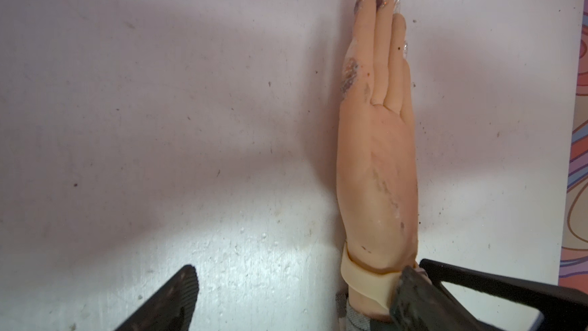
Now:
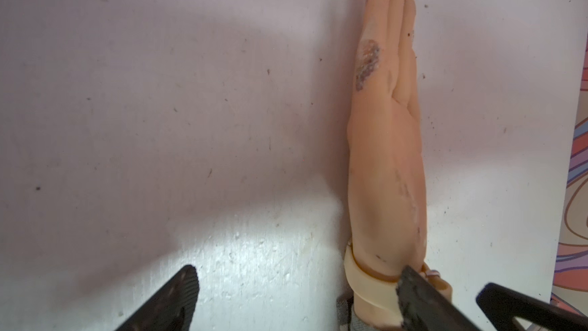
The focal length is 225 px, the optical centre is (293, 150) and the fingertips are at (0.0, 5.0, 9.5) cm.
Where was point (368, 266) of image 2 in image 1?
[358, 258]
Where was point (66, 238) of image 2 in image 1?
[97, 228]
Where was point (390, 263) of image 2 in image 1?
[376, 255]
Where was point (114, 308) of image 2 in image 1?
[135, 292]
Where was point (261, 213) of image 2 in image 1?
[263, 210]
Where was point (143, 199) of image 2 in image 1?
[161, 195]
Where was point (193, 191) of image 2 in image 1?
[203, 189]
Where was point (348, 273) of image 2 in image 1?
[342, 266]
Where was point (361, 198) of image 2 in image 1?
[346, 195]
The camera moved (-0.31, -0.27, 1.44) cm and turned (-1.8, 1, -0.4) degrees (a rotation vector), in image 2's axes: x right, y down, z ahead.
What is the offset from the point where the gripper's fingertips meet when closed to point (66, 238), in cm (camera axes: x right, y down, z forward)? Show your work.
Match in image 1: (97, 228)
Lens distortion: small
With the camera's turn undone = (97, 228) rotated by (1.8, -1, 0.4) degrees = (92, 220)
Disparity in x = 92 - 66 = 26 px
Pixels from centre = 92 - 293 = -201 px
Depth = (focal length · move right - pixels from centre · move ahead) / disparity = (225 · (-0.31) - (-201) · 1.44) / 26 = (-69.75 - (-289.44)) / 26 = 219.69 / 26 = 8.4 cm
Right of the camera ≈ -8.5 cm
Down from the camera ≈ 3.1 cm
Offset = (right, down, depth) - fingertips = (-8.5, 3.1, 8.4) - (0.0, 5.0, 9.5) = (-8.5, -1.9, -1.1) cm
Between the fingers? no
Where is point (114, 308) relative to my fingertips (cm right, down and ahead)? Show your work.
Match in image 1: (135, 292)
Lens distortion: small
With the camera's turn undone = (135, 292) rotated by (1.8, -1, 0.4) degrees = (131, 283)
Disparity in y = 283 - 308 = -25 px
Pixels from centre = 283 - 150 = 133 px
Depth = (focal length · move down - pixels from centre · move ahead) / disparity = (225 · (-0.27) - 133 · 1.44) / (-25) = (-60.75 - 191.52) / (-25) = -252.27 / (-25) = 10.1 cm
Right of the camera ≈ -8.0 cm
Down from the camera ≈ 6.6 cm
Offset = (right, down, depth) - fingertips = (-8.0, 6.6, 10.1) - (0.0, 5.0, 9.5) = (-8.0, 1.6, 0.6) cm
Between the fingers? no
